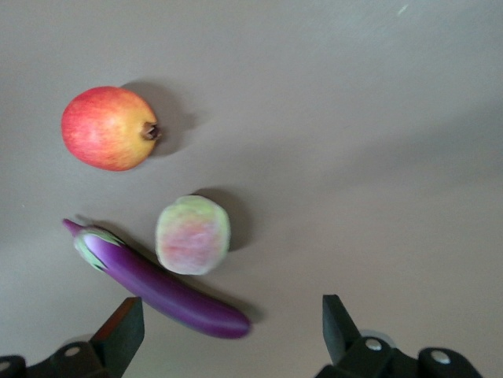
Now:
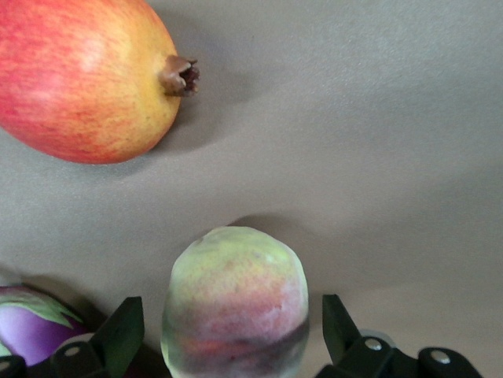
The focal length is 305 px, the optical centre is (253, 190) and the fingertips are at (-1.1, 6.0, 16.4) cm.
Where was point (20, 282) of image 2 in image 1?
[92, 224]
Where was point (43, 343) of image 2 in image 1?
[107, 252]
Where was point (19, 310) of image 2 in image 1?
[94, 237]
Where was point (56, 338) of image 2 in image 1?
[113, 250]
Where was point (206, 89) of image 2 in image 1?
[172, 123]
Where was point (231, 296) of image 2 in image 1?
[180, 228]
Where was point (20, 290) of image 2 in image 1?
[93, 228]
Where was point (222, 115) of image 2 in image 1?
[182, 136]
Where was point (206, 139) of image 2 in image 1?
[175, 149]
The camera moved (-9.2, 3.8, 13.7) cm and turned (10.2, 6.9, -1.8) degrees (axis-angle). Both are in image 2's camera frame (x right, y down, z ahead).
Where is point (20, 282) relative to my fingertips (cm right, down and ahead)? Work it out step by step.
Match in image 1: (92, 224)
Lens distortion: small
With the camera's turn undone = (92, 224) rotated by (-10.2, -6.9, 1.8) degrees = (32, 279)
Shift in x = 32 - 20 = 12 px
Pixels from centre = 32 - 253 = -221 px
Depth = (focal length * move right - pixels from centre * move ahead) / shift = (305 * (-9.2) - (-221) * 13.7) / 12 = (-2806 - (-3027.7)) / 12 = 221.7 / 12 = 18.5 cm
Right of the camera ≈ -14.4 cm
Down from the camera ≈ 5.7 cm
Offset = (right, down, depth) - fingertips = (-14.4, 5.7, 18.5) - (-1.1, 6.0, 16.4) = (-13.3, -0.3, 2.1) cm
Would closing now pinch that exact spot? no
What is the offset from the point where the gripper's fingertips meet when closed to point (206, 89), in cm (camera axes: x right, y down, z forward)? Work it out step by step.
Match in image 1: (172, 123)
Lens distortion: small
With the camera's turn undone = (172, 123) rotated by (-10.2, -6.9, 1.8) degrees = (135, 174)
Shift in y = 174 - 89 = 85 px
Pixels from centre = 174 - 190 = -16 px
Depth = (focal length * move down - pixels from centre * move ahead) / shift = (305 * 3.8 - (-16) * 13.7) / 85 = (1159 - (-219.2)) / 85 = 1378.2 / 85 = 16.2 cm
Right of the camera = (x - centre x) * depth / focal length = (206 - 253) * 16.2 / 305 = -2.5 cm
Down from the camera = (y - centre y) * depth / focal length = (89 - 190) * 16.2 / 305 = -5.4 cm
Offset = (right, down, depth) - fingertips = (-2.5, -5.4, 16.2) - (-1.1, 6.0, 16.4) = (-1.4, -11.4, -0.2) cm
Would closing now pinch that exact spot? no
